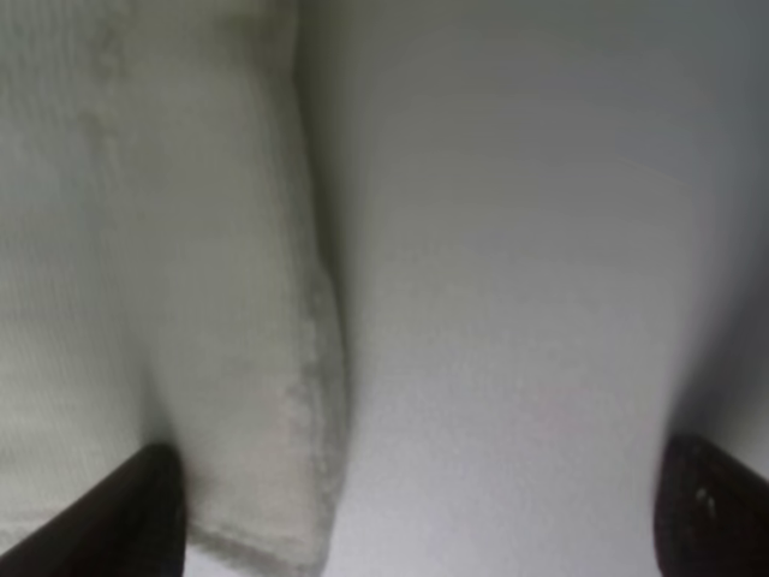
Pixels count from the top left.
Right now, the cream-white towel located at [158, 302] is 5.0 centimetres from the gripper tips.
